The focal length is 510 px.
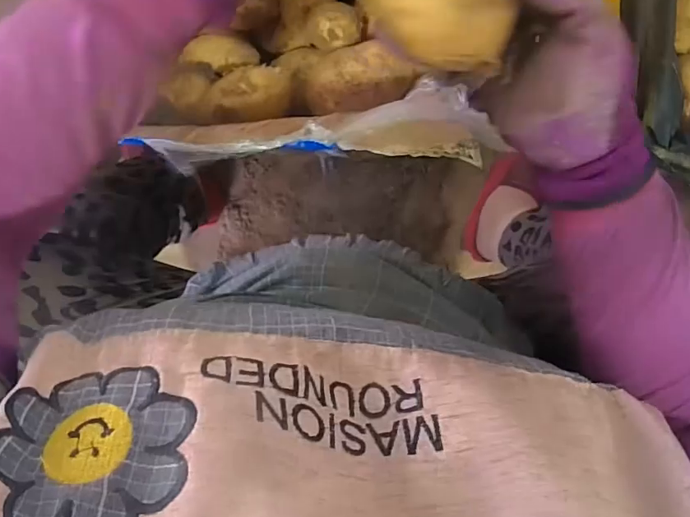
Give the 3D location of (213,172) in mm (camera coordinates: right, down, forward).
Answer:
(-187, -127, 708)

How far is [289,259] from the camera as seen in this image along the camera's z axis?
347 millimetres

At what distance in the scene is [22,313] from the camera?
33.1cm

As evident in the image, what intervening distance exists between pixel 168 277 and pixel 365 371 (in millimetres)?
315

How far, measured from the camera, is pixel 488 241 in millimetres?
669

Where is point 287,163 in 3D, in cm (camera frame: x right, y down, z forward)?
(-7.8, -13.2, 69.4)

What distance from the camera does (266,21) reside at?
0.469m

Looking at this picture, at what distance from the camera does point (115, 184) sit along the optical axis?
48.7 cm

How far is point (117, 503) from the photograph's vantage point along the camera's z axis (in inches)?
4.56

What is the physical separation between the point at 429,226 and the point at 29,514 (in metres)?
0.666

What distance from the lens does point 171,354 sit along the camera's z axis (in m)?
0.166

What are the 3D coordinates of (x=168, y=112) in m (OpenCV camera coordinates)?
(-0.157, -0.137, 0.431)

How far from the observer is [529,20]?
0.718ft

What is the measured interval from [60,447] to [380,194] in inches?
24.47

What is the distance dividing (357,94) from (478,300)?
0.624 ft

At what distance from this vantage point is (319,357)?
0.186 metres
